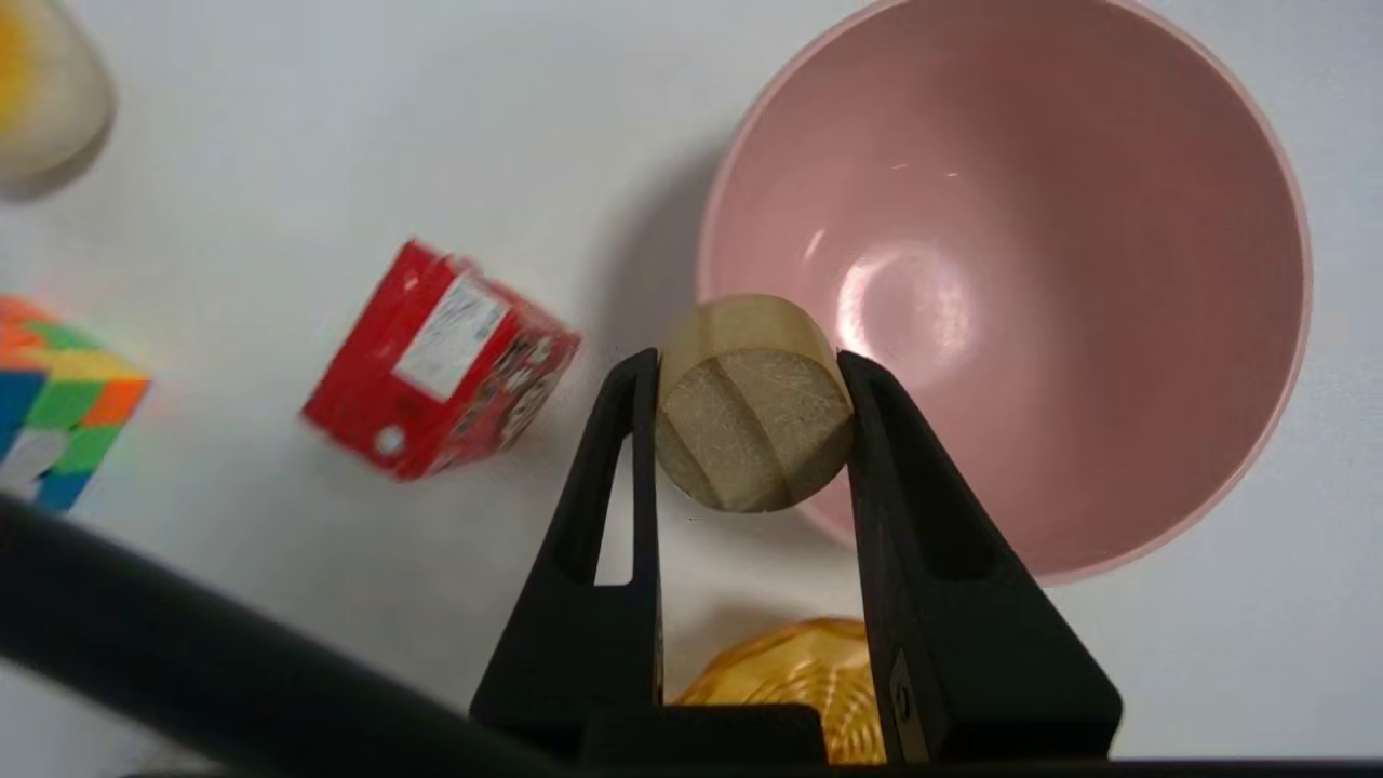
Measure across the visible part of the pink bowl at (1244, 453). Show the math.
Real size ~ 14.7 cm
Edge pixels: (805, 49), (1268, 436)
Size in pixels = sqrt((1268 - 805)**2 + (436 - 49)**2) = 603 px
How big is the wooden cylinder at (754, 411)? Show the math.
Real size ~ 3.7 cm
Edge pixels: (754, 294), (754, 512)
Size in pixels = 512 - 294 = 218 px
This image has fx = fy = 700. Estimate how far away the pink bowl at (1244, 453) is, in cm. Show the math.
Depth = focal length * real size / size in pixels = 700 * 14.7 / 603 = 17.1 cm
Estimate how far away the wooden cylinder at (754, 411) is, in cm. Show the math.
Depth = focal length * real size / size in pixels = 700 * 3.7 / 218 = 11.9 cm
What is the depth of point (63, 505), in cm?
24.4
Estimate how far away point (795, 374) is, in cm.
10.8
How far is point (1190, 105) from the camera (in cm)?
17.6
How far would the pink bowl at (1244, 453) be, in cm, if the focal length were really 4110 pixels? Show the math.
Depth = focal length * real size / size in pixels = 4110 * 14.7 / 603 = 100.2 cm
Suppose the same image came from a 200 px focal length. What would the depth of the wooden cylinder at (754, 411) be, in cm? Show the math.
Depth = focal length * real size / size in pixels = 200 * 3.7 / 218 = 3.4 cm
